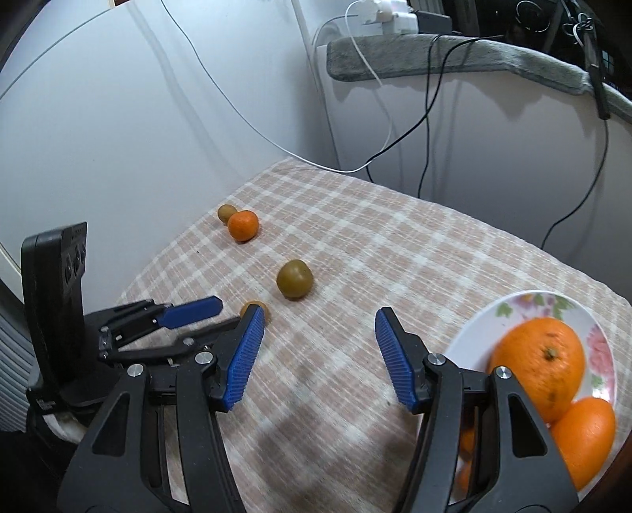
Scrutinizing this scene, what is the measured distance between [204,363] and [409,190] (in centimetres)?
46.9

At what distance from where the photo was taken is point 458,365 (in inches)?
4.78

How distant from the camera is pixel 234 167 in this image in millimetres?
371

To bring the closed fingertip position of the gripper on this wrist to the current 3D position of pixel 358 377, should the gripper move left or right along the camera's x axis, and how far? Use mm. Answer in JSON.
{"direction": "right", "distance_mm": 28}

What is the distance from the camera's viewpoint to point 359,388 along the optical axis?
5.95 inches

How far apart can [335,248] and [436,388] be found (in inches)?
7.47

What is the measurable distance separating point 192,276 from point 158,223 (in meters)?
0.118

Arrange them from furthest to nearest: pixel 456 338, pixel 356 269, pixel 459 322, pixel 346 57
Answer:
pixel 346 57 > pixel 356 269 > pixel 459 322 > pixel 456 338

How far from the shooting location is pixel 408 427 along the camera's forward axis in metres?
0.122

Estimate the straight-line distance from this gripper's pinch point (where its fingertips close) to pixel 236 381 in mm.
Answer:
64

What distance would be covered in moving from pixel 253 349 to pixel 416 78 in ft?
1.292

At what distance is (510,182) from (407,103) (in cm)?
20.7

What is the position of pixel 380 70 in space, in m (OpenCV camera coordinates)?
(0.099, -0.283, 0.299)

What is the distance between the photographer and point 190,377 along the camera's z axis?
0.208ft

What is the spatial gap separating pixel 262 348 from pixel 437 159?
38.5cm

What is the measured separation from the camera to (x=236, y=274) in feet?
0.832

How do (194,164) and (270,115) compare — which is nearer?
(194,164)

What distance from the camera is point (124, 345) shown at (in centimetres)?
13.2

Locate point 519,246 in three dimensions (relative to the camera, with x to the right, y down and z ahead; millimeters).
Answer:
(210, -3, 190)

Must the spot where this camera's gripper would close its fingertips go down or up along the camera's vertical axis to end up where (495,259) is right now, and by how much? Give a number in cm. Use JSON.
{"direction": "up", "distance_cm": 2.7}

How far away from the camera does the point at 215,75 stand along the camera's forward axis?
271 mm

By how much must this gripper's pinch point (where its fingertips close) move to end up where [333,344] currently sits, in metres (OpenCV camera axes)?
(0.011, 0.038, 0.051)

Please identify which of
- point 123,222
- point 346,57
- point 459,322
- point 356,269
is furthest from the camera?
point 346,57

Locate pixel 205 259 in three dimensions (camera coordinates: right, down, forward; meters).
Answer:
(-0.143, 0.013, 0.285)

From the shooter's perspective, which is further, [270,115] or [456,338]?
[270,115]

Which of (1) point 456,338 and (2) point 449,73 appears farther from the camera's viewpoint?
(2) point 449,73

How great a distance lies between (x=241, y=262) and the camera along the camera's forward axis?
0.265 metres
